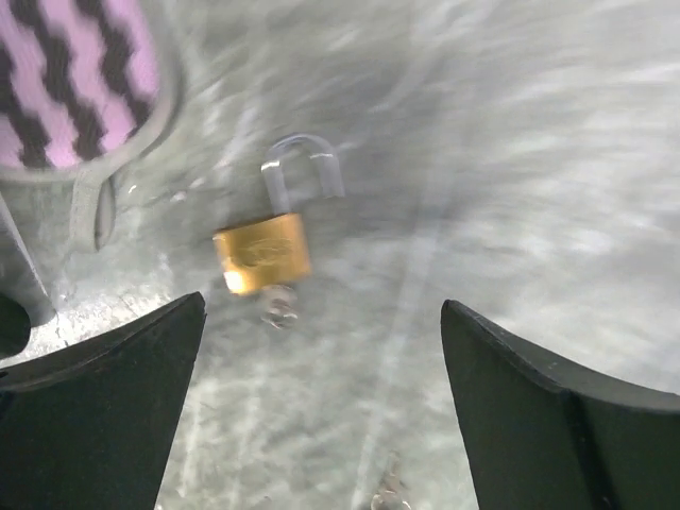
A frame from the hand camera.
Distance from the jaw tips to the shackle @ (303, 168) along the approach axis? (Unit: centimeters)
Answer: It's 7.8 cm.
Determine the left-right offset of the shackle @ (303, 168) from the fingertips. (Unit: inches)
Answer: Something like 0.5 in to the left.
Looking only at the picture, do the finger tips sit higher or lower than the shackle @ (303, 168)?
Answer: In the picture, the finger tips appear lower than the shackle @ (303, 168).
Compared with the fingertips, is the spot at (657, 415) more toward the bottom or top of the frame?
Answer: The spot at (657, 415) is closer to the bottom edge than the fingertips.
